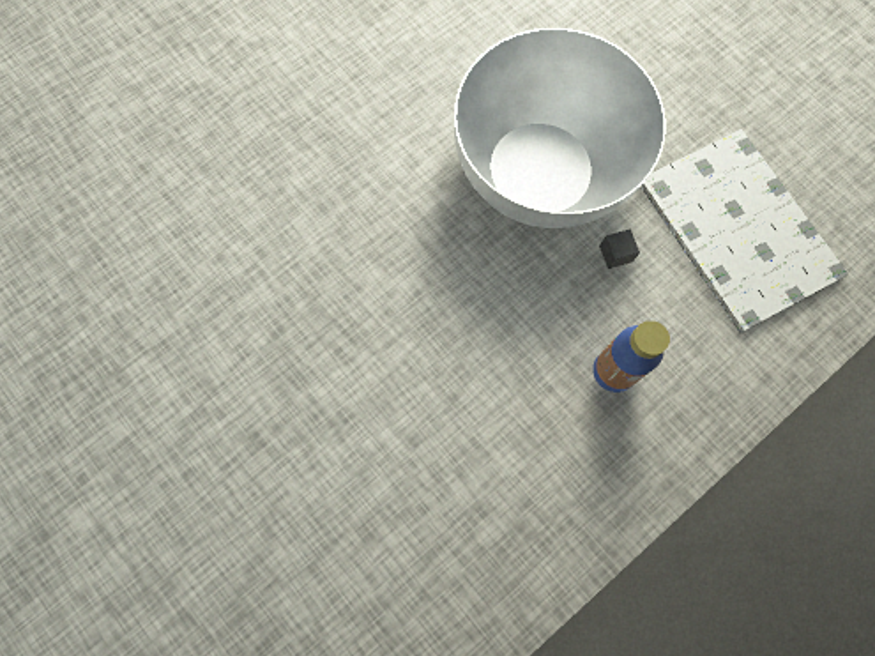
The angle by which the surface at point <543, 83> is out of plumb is 32 degrees.
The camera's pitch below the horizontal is 73 degrees.
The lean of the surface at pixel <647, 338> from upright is 89 degrees.
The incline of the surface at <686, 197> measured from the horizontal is 0 degrees.
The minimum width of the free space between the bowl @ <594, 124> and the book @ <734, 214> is 3.1 cm.
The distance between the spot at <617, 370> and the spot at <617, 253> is 13.5 cm.
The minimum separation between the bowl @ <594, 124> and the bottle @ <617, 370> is 10.9 cm.
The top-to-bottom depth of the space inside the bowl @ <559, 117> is 9.8 cm.
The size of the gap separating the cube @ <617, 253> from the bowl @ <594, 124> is 2.3 cm.
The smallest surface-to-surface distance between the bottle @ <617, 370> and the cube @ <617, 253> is 8.5 cm.
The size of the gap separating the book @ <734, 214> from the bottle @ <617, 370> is 11.0 cm.
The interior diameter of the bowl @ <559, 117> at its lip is 19.6 cm.
